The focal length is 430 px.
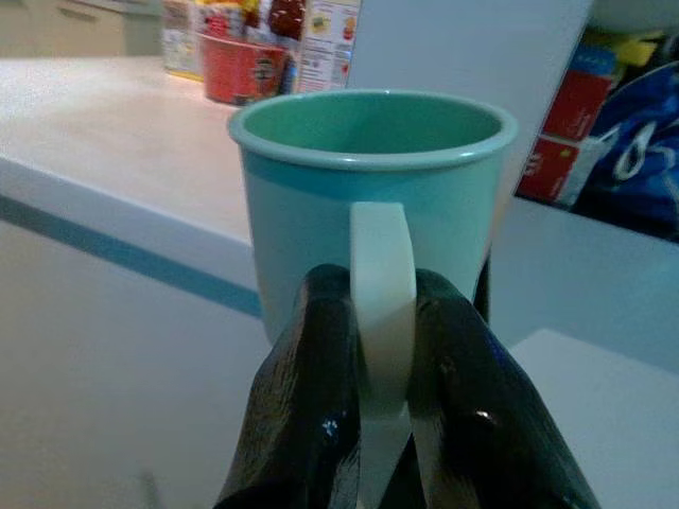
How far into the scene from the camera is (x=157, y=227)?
279 mm

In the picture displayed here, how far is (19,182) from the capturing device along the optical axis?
1.019 feet

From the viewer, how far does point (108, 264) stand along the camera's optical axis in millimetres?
329

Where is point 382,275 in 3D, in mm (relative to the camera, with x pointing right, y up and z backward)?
(8, -5, -79)

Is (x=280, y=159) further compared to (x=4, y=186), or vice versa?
(x=4, y=186)

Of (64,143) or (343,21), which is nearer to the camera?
(64,143)

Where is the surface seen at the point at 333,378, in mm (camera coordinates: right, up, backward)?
(-1, -18, -60)

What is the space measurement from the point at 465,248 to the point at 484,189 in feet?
0.059

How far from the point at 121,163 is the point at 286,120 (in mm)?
238

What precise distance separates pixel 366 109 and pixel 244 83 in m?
0.459

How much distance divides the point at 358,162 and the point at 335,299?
0.032 m

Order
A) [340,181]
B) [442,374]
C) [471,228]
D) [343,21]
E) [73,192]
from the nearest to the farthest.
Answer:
[442,374], [340,181], [471,228], [73,192], [343,21]

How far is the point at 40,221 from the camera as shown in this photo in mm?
341

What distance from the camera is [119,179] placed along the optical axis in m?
0.308

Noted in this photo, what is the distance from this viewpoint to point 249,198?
0.410 ft

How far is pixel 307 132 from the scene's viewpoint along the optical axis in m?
0.160

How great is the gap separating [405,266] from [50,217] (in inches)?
13.77

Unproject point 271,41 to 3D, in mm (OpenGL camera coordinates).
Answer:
(-102, 312, -642)

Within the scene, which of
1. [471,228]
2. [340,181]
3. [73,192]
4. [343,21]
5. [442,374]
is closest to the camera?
[442,374]

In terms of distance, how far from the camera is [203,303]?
30.9 centimetres

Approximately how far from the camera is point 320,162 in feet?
0.309

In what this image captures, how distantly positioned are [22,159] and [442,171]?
0.329m
